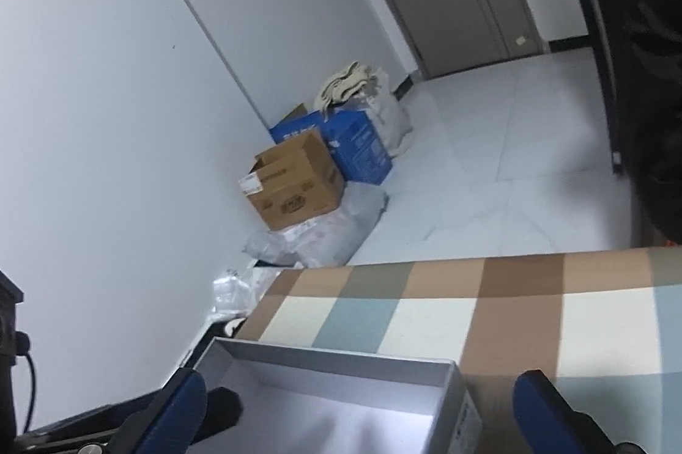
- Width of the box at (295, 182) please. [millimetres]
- 289 millimetres.
